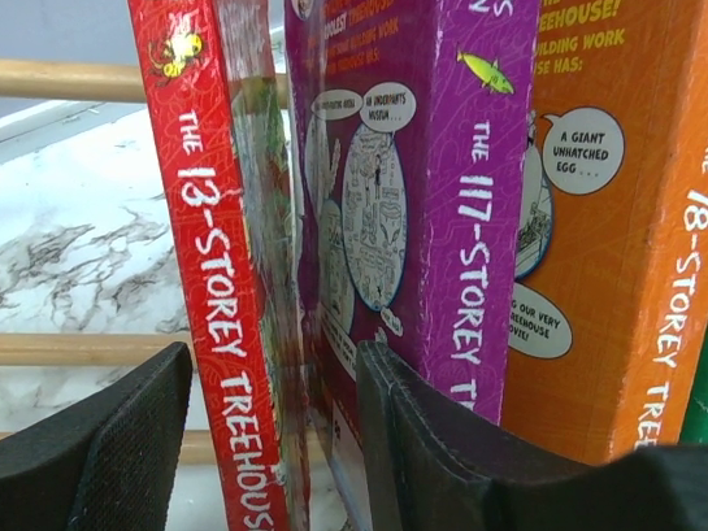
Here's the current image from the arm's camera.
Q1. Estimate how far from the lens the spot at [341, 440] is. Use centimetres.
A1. 18.2 centimetres

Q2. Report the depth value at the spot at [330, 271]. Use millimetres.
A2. 184 millimetres

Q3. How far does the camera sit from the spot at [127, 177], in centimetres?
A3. 34.8 centimetres

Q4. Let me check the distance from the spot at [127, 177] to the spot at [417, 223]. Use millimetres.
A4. 277 millimetres

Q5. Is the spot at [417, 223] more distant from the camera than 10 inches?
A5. No

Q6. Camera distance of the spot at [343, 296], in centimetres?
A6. 17.5 centimetres

